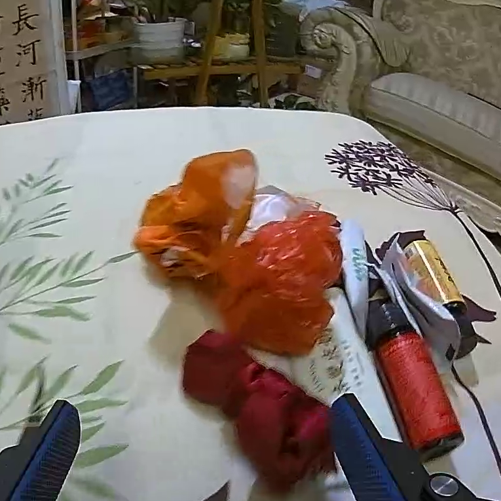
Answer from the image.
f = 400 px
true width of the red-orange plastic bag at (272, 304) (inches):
1.7
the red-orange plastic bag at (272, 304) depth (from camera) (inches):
6.0
